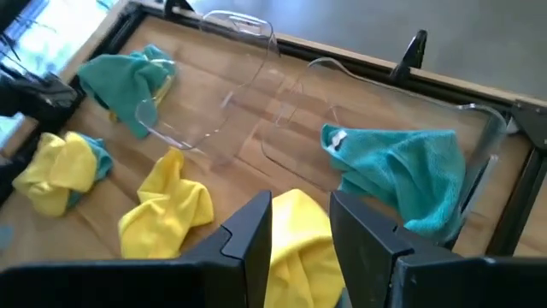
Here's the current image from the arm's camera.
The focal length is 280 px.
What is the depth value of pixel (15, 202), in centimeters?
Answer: Approximately 66.7 cm
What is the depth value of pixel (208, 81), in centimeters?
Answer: Approximately 60.3 cm
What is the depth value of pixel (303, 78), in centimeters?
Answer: Approximately 52.5 cm
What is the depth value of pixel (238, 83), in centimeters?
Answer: Approximately 57.3 cm
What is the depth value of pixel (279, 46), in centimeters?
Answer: Approximately 56.5 cm
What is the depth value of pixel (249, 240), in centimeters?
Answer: Approximately 6.6 cm
